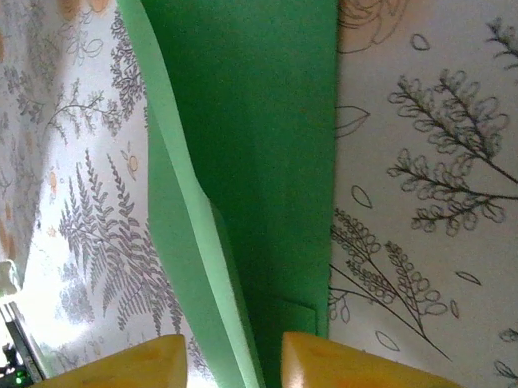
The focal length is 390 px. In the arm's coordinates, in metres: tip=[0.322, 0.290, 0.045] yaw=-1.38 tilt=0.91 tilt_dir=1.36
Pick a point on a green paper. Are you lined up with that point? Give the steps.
Green paper: pixel (245, 30)
Going straight down, the gripper lands at: (315, 315)
Gap right in the picture ≈ -0.022 m
Gap up in the picture ≈ 0.084 m
Picture right, in the arm's axes = (cos(yaw), sin(yaw)) = (cos(-1.38), sin(-1.38)) = (0.190, -0.982)
Picture up, in the arm's axes = (-sin(yaw), cos(yaw)) = (0.982, 0.190)
Move = gap right * picture right + gap up * picture up = -0.022 * (0.190, -0.982) + 0.084 * (0.982, 0.190) = (0.078, 0.038) m
Target = tip + move = (0.322, 0.290) + (0.078, 0.038) = (0.400, 0.328) m
Length of the move = sqrt(0.078^2 + 0.038^2) = 0.087 m
Lined up (within 0.02 m)? 0.087 >= 0.02, so no
